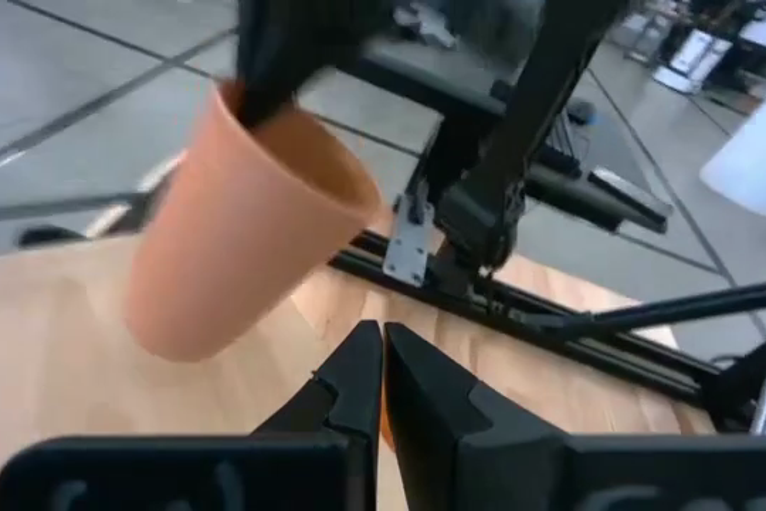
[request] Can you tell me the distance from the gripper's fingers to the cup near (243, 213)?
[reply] I'd put it at 0.085 m.
